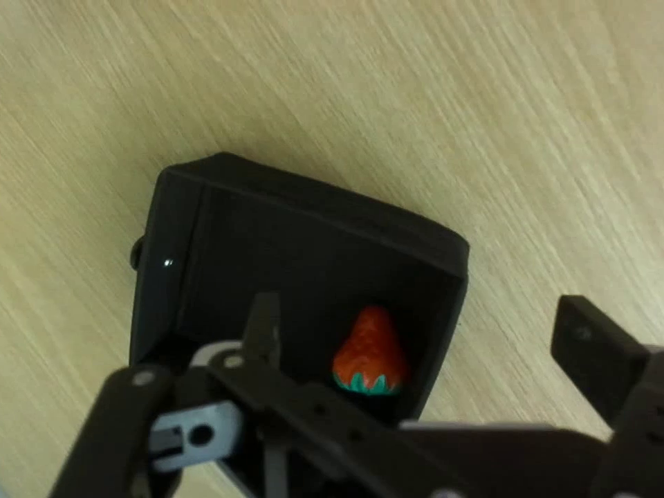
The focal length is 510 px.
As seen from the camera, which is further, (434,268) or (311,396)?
(434,268)

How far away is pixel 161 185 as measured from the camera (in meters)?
0.264

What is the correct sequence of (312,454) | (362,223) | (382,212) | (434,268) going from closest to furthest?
(312,454)
(362,223)
(382,212)
(434,268)

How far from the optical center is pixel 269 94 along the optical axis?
0.305m

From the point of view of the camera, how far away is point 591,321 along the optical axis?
139 millimetres

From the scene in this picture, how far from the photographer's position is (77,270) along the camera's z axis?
377 mm

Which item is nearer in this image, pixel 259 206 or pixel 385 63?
pixel 385 63

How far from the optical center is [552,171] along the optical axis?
0.280 meters

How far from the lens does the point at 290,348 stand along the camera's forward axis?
344mm

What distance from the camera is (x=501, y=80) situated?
27.3cm

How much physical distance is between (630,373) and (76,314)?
37.9 cm

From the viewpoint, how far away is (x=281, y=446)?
9.3cm

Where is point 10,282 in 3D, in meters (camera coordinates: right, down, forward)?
(-0.253, 0.026, 0.397)

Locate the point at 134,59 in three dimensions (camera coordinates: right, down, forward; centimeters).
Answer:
(-12.5, -11.9, 31.9)

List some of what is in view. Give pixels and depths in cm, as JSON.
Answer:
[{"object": "toy strawberry", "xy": [370, 351], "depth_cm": 30.2}]

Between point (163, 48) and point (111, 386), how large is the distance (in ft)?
0.870

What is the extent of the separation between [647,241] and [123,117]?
1.065 ft

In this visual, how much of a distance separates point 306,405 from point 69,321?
36.2 cm
